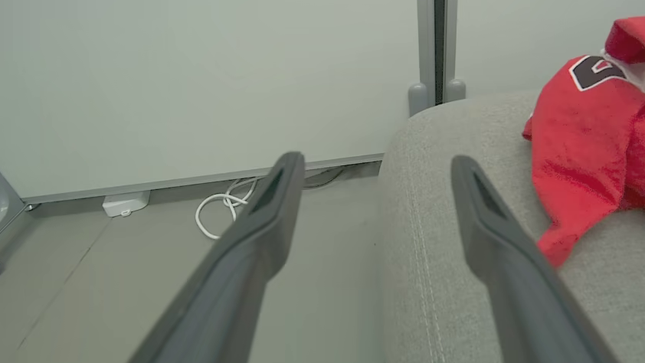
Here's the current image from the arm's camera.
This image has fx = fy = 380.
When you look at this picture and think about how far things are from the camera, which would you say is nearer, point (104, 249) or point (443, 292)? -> point (443, 292)
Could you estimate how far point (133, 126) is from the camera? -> 82.3 centimetres
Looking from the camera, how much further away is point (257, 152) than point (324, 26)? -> 19.0 centimetres
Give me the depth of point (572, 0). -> 58.6 centimetres
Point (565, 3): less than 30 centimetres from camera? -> no
